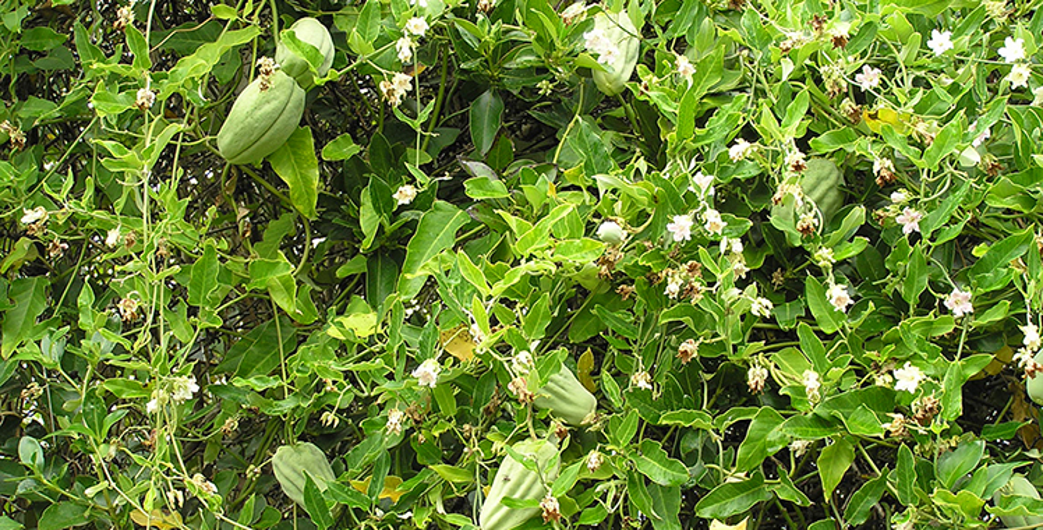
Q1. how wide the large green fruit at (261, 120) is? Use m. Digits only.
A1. 0.059

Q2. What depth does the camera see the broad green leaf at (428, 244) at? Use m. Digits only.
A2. 1.341

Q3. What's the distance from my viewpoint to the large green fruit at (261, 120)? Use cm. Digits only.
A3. 137.2

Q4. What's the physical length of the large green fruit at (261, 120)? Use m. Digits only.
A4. 0.094

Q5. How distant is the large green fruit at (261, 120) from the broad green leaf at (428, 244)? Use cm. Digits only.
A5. 19.1

